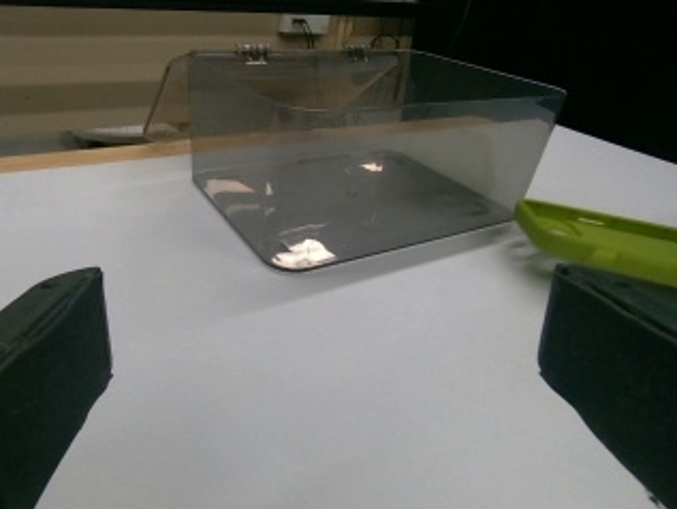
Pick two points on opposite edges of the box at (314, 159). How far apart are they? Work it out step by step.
True span ~ 25.2 cm
Opposite edges: (192, 157), (536, 164)
Apparent span = sqrt((536 - 192)**2 + (164 - 157)**2) = 344 px
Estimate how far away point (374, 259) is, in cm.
30.1
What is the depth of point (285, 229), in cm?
26.1
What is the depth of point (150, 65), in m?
1.349
